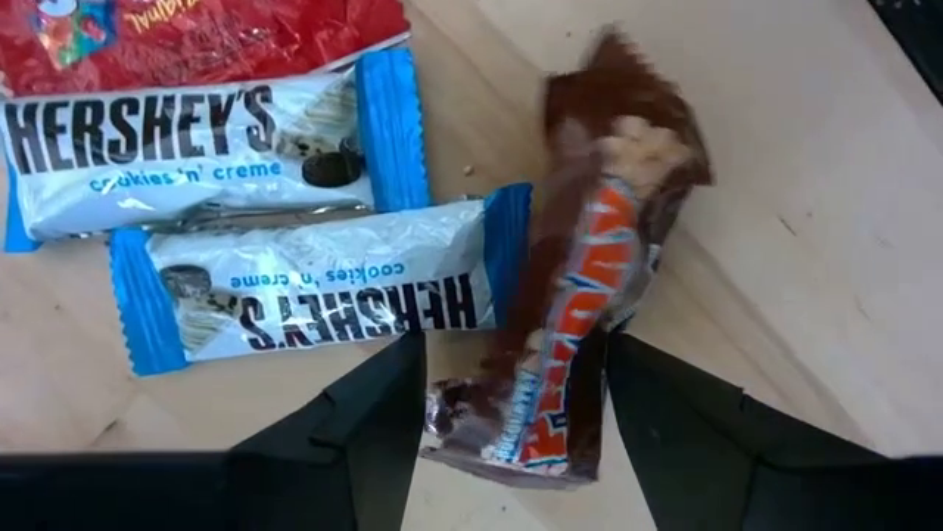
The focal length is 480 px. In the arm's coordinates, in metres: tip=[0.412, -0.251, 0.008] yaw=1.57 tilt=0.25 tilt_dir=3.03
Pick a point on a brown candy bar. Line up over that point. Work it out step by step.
Brown candy bar: at (516, 418)
Where the gripper would land: (519, 353)
Error right in the image ≈ -0.002 m
Error up in the image ≈ -0.009 m
Image right, in the arm's axes = (cos(yaw), sin(yaw)) = (cos(1.57), sin(1.57)) = (0.001, 1.000)
Image up, in the arm's axes = (-sin(yaw), cos(yaw)) = (-1.000, 0.001)
Move = error right × image right + error up × image up = -0.002 × (0.001, 1.000) + (-0.009) × (-1.000, 0.001) = (0.009, -0.002) m
Goal = tip + move = (0.412, -0.251) + (0.009, -0.002) = (0.421, -0.253) m
Distance to move = √(0.009² + (-0.002)²) = 0.009 m
Lined up before moving (within 0.02 m)? 0.009 < 0.02, so yes
